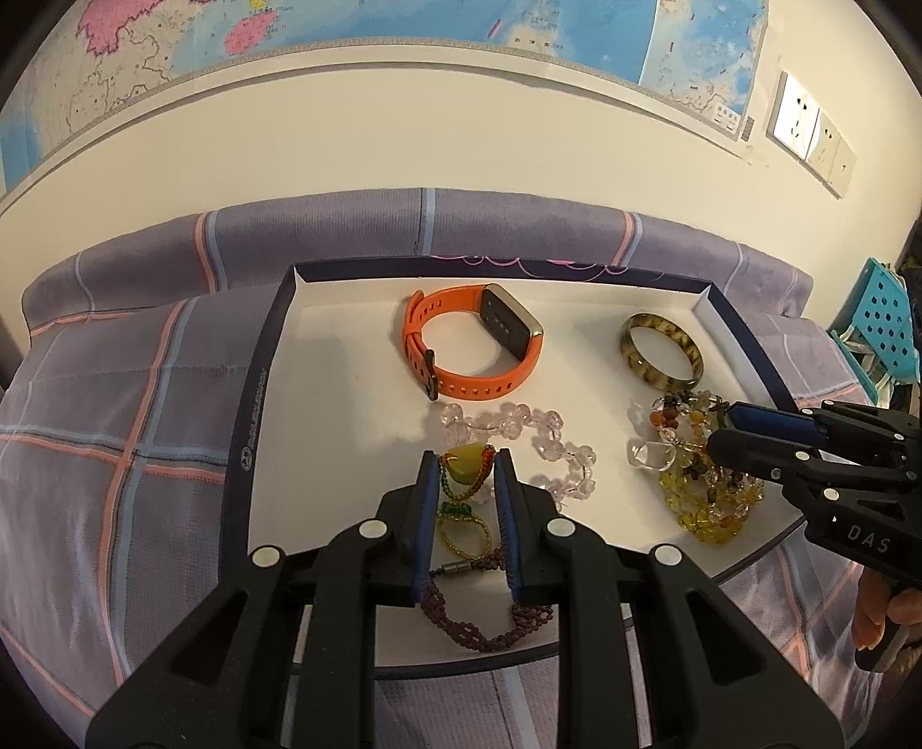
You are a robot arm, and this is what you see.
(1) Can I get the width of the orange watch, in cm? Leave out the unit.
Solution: 6.5
